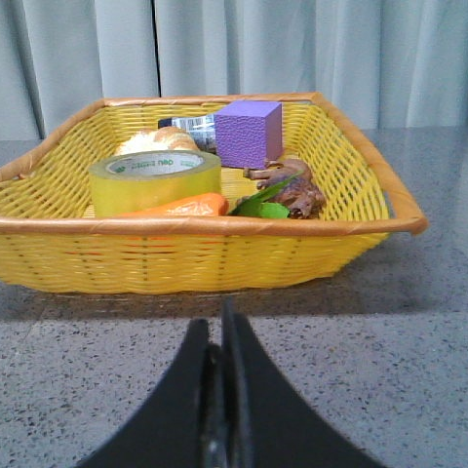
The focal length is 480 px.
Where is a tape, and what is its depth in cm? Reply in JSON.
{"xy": [155, 181], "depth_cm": 35.4}
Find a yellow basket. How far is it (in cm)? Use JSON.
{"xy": [165, 257], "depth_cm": 28.2}
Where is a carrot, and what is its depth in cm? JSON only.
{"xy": [179, 206], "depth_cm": 33.5}
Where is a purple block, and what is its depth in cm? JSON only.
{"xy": [247, 133], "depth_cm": 51.2}
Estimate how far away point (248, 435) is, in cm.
6.8
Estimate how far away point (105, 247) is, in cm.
27.8
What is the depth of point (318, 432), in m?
0.068
